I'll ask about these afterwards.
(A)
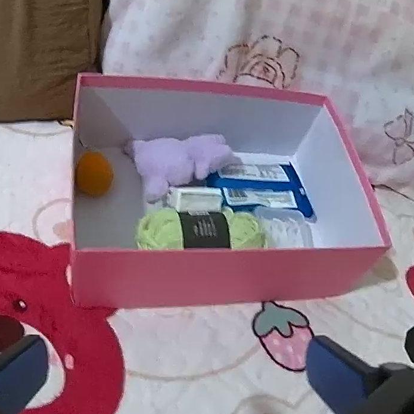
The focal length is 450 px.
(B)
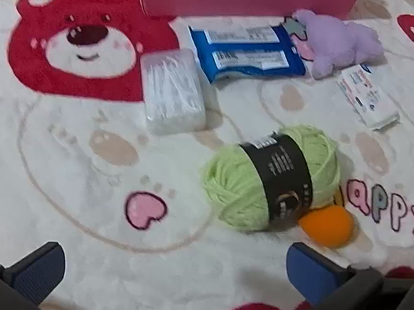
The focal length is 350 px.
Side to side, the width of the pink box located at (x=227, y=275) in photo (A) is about 11.0 inches.
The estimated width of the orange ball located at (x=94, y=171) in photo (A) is 1.6 inches.
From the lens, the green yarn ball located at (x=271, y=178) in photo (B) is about 10.1 inches away.
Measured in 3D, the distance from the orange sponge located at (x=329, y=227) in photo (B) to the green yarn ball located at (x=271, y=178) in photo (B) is 3.1 inches.
